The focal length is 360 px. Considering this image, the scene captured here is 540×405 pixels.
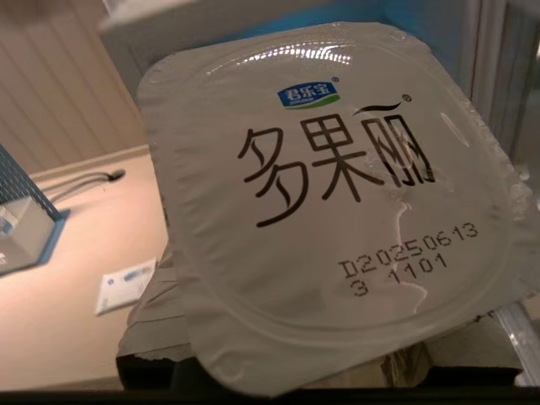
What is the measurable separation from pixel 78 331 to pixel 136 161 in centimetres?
56.0

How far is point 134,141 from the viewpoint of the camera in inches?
43.44

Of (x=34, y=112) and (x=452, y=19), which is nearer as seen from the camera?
(x=452, y=19)

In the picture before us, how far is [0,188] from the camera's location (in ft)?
2.843

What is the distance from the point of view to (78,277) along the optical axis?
78.7 cm

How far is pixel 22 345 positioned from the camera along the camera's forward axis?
68.7 centimetres

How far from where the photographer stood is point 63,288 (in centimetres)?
77.2

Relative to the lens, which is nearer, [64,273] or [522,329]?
[522,329]

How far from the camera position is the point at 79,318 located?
70.0 cm

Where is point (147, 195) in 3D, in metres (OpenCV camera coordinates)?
(-0.321, -0.019, 0.947)

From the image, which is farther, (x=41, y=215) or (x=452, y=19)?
(x=41, y=215)

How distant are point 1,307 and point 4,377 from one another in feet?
0.632

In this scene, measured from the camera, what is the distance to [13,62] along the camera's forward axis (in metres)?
0.922

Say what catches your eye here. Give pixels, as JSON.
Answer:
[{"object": "cup", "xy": [341, 208]}]

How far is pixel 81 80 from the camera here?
963 millimetres

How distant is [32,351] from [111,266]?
20.5cm

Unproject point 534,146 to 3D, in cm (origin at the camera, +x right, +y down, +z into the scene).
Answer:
(51.4, -10.9, 71.7)

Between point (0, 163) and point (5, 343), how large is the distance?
40.1 cm
